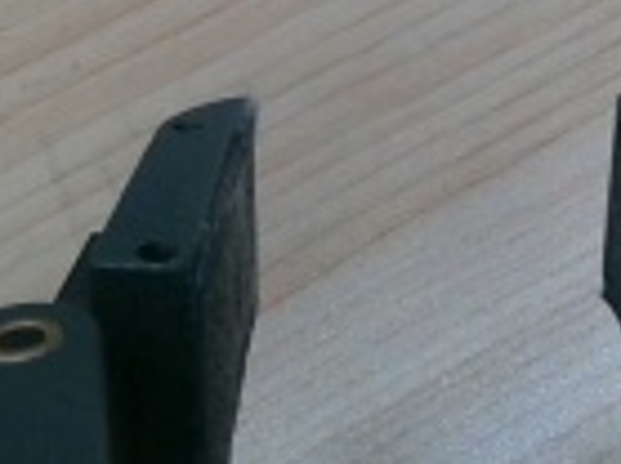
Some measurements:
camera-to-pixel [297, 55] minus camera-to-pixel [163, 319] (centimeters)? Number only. 11.2
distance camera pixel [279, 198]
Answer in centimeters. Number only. 17.4
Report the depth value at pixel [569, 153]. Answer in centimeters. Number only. 16.8
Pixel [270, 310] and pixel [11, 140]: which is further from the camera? pixel [11, 140]
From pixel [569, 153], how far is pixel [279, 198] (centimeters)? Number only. 5.2
